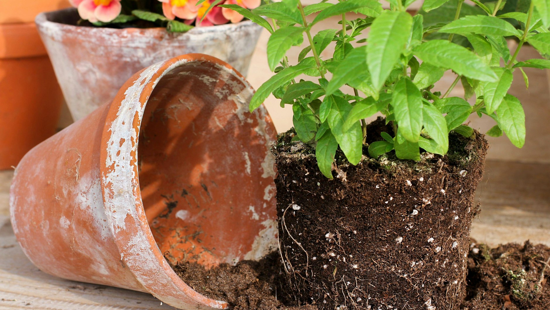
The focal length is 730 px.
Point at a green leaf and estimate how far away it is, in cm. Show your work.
Location: (455, 59)
Edges: (417, 46), (496, 77)
Apparent size = sqrt((496 - 417)^2 + (77 - 46)^2) = 85 px
Actual size: about 4.0 cm
Distance = focal length * actual size / apparent size = 730 * 4.0 / 85 = 34.4 cm
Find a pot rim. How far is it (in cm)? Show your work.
Location: (130, 31)
Edges: (36, 24), (262, 27)
Apparent size = sqrt((262 - 36)^2 + (27 - 24)^2) = 226 px
Actual size: about 16.2 cm
Distance = focal length * actual size / apparent size = 730 * 16.2 / 226 = 52.3 cm
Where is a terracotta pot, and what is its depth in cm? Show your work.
Location: (128, 53)
Edges: (52, 61), (257, 40)
Apparent size = sqrt((257 - 52)^2 + (61 - 40)^2) = 206 px
Actual size: about 15.0 cm
Distance = focal length * actual size / apparent size = 730 * 15.0 / 206 = 53.2 cm
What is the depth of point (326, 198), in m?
0.403
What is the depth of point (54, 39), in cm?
53.1
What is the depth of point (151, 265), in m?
0.403
